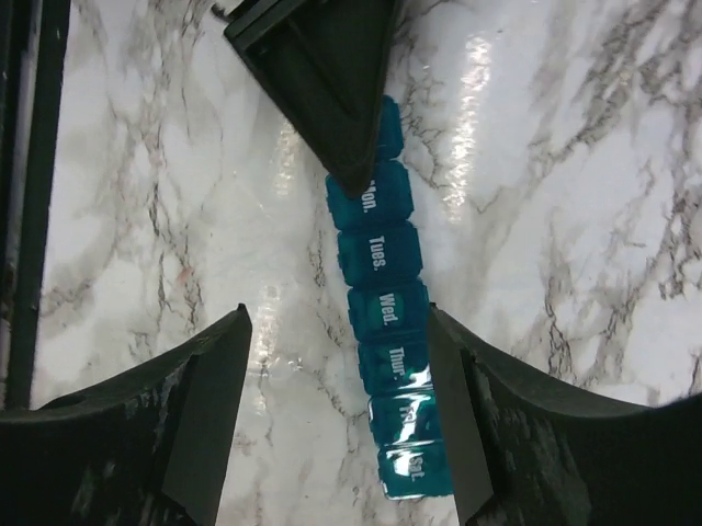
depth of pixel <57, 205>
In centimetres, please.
~26 cm
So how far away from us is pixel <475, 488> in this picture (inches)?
~4 in
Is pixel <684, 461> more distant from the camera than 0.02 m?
yes
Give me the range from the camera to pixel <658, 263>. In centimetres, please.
~22 cm
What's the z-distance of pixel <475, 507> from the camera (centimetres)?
~9 cm
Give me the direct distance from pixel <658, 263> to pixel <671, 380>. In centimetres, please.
~6 cm
